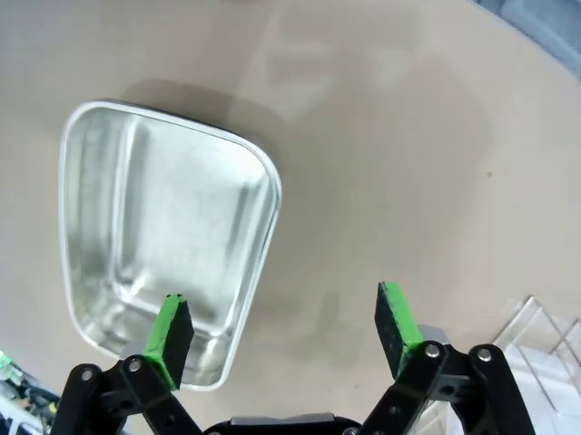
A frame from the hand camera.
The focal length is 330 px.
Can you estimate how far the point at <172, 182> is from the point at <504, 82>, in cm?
Roughly 22 centimeters.
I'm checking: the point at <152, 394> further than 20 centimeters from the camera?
no
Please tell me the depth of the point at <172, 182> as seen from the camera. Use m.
I'd estimate 0.20 meters.
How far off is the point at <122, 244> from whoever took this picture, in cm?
23 centimeters, roughly.
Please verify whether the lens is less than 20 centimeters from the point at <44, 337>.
no
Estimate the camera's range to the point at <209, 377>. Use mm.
Estimated at 238 millimeters.
